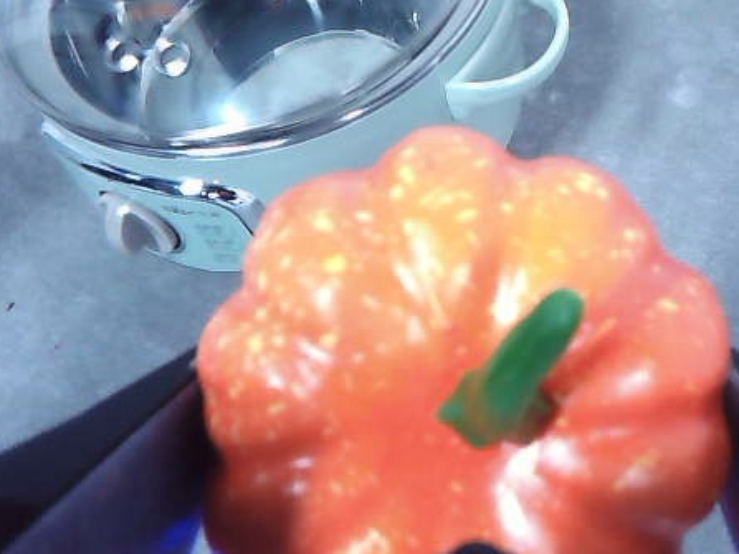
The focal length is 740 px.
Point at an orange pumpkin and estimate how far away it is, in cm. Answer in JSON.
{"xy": [468, 392], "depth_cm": 8.3}
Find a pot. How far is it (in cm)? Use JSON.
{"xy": [338, 129], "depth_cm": 30.0}
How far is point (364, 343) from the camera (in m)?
0.085
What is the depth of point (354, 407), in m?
0.084
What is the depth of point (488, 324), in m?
0.089
